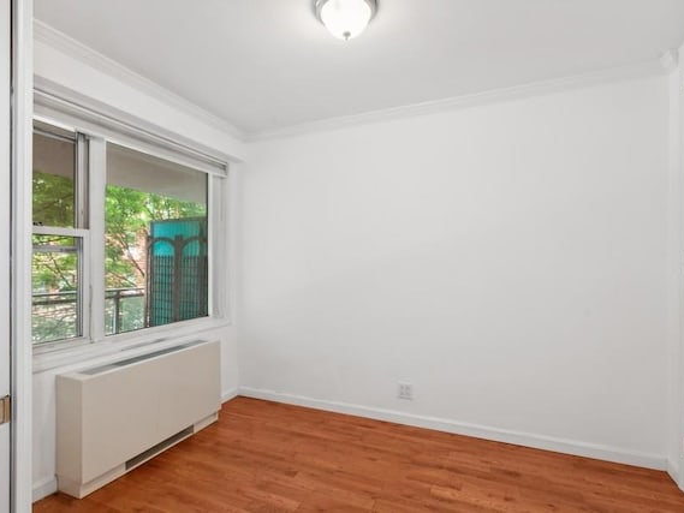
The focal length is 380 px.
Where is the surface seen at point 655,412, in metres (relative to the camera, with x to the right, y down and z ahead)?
(1.99, 0.99, 2.44)

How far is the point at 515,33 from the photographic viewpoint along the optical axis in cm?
209

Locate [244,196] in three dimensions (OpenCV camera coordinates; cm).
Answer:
(-97, -59, 369)

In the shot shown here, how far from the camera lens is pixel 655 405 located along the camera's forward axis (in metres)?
2.44

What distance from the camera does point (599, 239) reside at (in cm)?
255

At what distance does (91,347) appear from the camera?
2.38m

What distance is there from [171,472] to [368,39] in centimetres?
286

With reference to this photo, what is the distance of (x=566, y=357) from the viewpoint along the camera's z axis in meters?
2.63

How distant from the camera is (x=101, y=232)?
2.48m

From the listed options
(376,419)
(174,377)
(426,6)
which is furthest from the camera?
(376,419)

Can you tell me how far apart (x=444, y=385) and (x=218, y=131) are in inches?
112

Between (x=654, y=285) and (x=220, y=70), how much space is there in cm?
312

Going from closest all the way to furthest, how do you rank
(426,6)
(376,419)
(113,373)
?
(426,6) → (113,373) → (376,419)

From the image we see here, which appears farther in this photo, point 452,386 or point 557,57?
point 452,386

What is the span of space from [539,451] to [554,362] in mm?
623

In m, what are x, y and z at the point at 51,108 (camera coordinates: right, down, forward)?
(-1.69, -0.86, 2.14)

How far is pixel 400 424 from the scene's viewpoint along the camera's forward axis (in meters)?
3.05

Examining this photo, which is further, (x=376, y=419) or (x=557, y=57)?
(x=376, y=419)

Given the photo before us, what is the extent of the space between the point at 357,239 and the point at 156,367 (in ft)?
5.90

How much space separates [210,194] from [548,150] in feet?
9.26

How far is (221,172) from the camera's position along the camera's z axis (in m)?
3.54

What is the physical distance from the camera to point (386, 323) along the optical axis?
10.3ft
